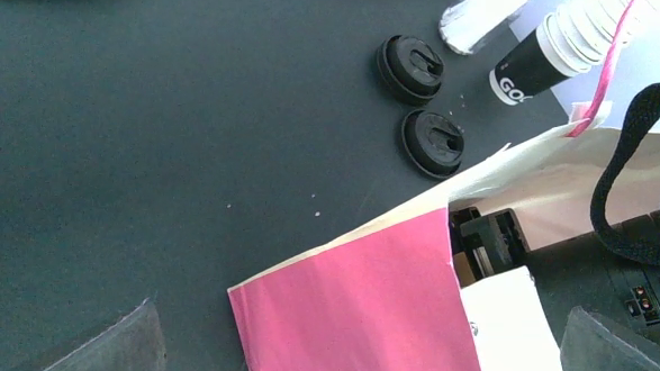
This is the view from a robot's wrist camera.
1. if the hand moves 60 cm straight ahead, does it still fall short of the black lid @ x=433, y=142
no
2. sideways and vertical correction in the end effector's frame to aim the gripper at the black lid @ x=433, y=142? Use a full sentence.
The sideways and vertical offset from the gripper's axis to the black lid @ x=433, y=142 is 0.074 m right and 0.102 m down.
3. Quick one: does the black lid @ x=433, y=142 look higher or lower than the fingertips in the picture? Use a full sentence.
In the picture, the black lid @ x=433, y=142 appears higher than the fingertips.
